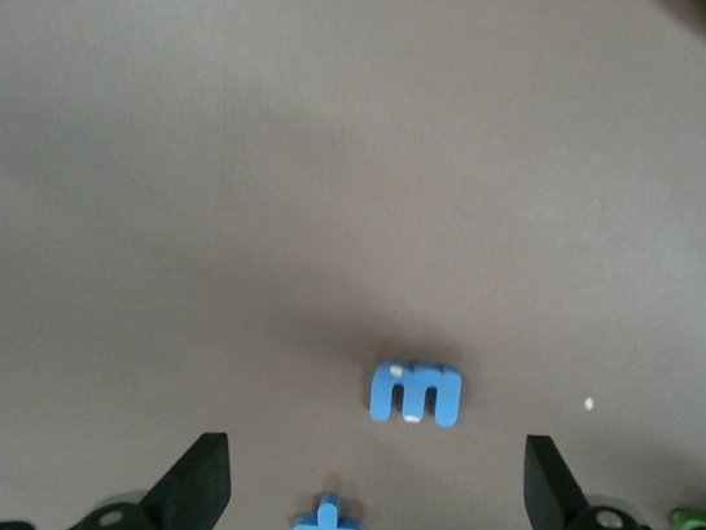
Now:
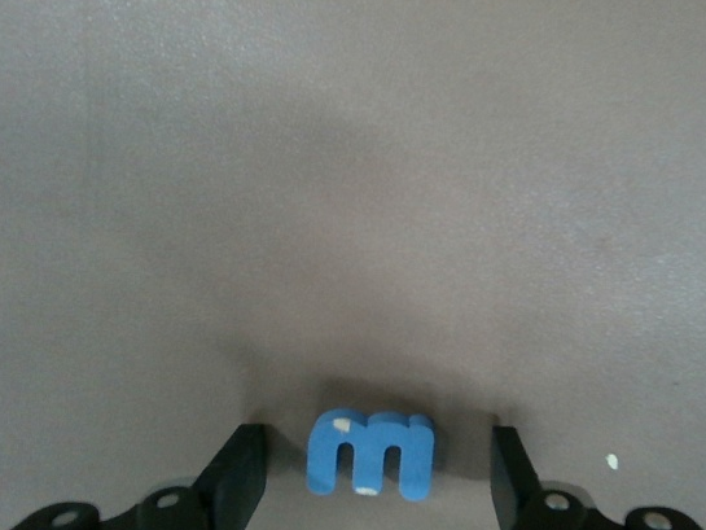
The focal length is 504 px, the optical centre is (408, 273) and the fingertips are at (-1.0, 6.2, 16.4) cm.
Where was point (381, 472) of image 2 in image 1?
[423, 406]
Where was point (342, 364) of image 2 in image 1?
[394, 327]
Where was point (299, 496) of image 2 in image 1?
[365, 422]
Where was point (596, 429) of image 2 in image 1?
[578, 380]
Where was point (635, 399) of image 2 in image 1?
[607, 358]
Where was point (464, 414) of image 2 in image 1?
[482, 365]
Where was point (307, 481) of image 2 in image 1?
[370, 411]
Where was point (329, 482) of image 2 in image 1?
[386, 412]
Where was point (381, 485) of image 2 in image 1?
[422, 415]
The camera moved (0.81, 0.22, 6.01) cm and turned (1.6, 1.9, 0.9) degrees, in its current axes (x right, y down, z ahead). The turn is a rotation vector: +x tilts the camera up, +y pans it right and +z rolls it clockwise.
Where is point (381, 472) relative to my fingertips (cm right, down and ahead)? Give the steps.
Same point in image 1: (423, 406)
Lens distortion: small
With the camera's turn undone = (423, 406) rotated by (-1.6, -1.9, -0.9) degrees = (409, 421)
Disparity in y = 421 - 472 = -51 px
Pixels from centre = 421 - 273 = 148 px
Depth = (focal length * move down - pixels from centre * move ahead) / disparity = (504 * 0.22 - 148 * 6.01) / (-51) = (110.88 - 889.48) / (-51) = -778.6 / (-51) = 15.3 cm
Right of the camera = (x - centre x) * depth / focal length = (381 - 408) * 15.3 / 504 = -0.8 cm
Down from the camera = (y - centre y) * depth / focal length = (472 - 273) * 15.3 / 504 = 6.0 cm
Offset = (right, down, depth) - fingertips = (-0.8, 6.0, 15.3) - (-1.0, 6.2, 16.4) = (0.2, -0.2, -1.1) cm
Between the fingers? yes
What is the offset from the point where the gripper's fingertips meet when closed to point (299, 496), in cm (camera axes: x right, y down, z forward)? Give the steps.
Same point in image 1: (365, 422)
Lens distortion: small
With the camera's turn undone = (365, 422) rotated by (-1.6, -1.9, -0.9) degrees = (350, 439)
Disparity in y = 439 - 496 = -57 px
Pixels from centre = 439 - 273 = 166 px
Depth = (focal length * move down - pixels from centre * move ahead) / disparity = (504 * 0.22 - 166 * 6.01) / (-57) = (110.88 - 997.66) / (-57) = -886.78 / (-57) = 15.6 cm
Right of the camera = (x - centre x) * depth / focal length = (299 - 408) * 15.6 / 504 = -3.4 cm
Down from the camera = (y - centre y) * depth / focal length = (496 - 273) * 15.6 / 504 = 6.9 cm
Offset = (right, down, depth) - fingertips = (-3.4, 6.9, 15.6) - (-1.0, 6.2, 16.4) = (-2.4, 0.7, -0.8) cm
Between the fingers? maybe
